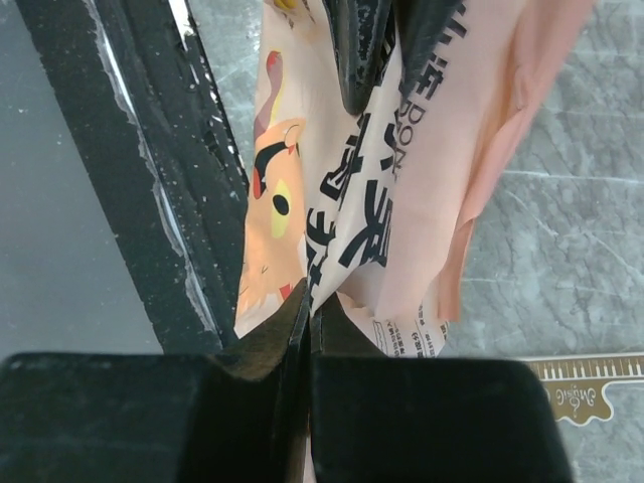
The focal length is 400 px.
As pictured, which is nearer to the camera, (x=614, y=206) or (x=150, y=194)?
(x=614, y=206)

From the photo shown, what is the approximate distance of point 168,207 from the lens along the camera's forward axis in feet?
0.97

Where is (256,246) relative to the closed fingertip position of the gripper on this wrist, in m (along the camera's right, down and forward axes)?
(-0.030, -0.015, 0.040)

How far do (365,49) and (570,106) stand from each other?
0.688 feet

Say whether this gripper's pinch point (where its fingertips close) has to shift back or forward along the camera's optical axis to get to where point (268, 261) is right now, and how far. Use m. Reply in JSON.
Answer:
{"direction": "forward", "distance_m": 0.033}

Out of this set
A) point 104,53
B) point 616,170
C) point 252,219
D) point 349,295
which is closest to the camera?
point 349,295

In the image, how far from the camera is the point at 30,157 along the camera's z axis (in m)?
0.30

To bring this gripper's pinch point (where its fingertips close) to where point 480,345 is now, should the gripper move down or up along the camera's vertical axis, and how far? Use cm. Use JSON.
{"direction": "down", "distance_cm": 5.9}

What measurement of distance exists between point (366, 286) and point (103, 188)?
255mm

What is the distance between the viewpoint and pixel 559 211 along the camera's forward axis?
10.26 inches

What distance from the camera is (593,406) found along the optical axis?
0.27 m

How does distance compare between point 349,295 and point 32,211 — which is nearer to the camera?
point 349,295

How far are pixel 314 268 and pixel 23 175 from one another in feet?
1.02

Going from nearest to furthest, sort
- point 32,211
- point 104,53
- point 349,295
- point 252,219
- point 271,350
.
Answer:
point 271,350 → point 349,295 → point 252,219 → point 104,53 → point 32,211

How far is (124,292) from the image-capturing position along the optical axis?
317 mm

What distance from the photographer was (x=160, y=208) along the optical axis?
293 mm

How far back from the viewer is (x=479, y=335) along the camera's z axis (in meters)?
0.29

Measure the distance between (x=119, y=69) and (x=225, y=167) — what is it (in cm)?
10.1

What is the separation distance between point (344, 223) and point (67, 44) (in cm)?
29.1

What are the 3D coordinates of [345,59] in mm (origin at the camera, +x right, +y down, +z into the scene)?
(4, -47, 104)

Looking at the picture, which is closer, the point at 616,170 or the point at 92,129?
the point at 616,170

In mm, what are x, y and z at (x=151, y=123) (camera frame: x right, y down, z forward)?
(-129, -84, 285)

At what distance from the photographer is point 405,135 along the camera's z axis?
14.2 centimetres

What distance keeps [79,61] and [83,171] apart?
78 mm

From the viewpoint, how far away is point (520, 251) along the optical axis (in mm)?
270

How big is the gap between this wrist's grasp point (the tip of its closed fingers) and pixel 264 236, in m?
0.05

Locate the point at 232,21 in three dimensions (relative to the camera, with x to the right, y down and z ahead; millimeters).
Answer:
(-65, -146, 264)
